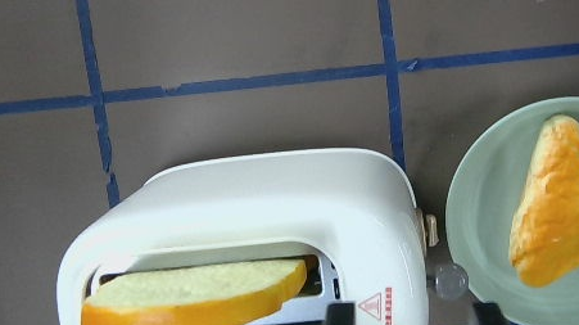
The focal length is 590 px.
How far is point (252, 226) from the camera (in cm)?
34.7
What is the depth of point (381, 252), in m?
0.346
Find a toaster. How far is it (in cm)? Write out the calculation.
Position in the image: (338, 210)
Endpoints: (57, 304), (424, 263)
Size in pixels = √((424 − 57)² + (304 − 263)²) = 369 px
Actual size ≈ 22.1 cm
Depth = focal length × actual size / size in pixels = 590 × 22.1 / 369 = 35.3 cm
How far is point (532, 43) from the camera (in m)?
0.489
